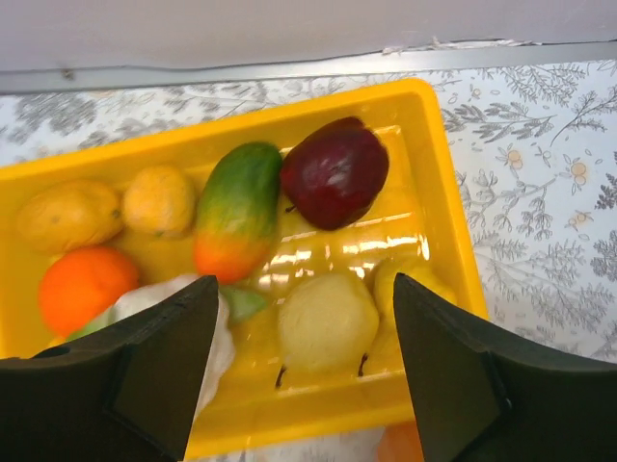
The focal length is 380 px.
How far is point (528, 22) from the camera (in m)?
0.336
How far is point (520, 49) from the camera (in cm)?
35.5
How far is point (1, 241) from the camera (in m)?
0.301
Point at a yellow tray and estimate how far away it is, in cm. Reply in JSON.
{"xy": [454, 222], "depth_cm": 27.7}
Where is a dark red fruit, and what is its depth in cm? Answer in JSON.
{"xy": [335, 173], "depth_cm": 27.7}
